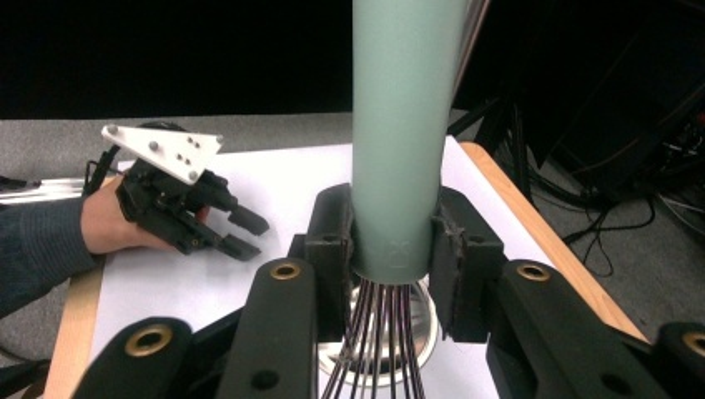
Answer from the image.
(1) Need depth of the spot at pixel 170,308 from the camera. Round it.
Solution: 0.34 meters.
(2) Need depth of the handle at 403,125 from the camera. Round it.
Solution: 0.08 meters.
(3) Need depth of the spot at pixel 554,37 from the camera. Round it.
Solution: 1.27 meters.
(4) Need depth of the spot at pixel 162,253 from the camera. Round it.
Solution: 0.38 meters.
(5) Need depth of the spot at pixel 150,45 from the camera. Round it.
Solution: 1.08 meters.
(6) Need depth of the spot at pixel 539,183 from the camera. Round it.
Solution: 1.55 meters.
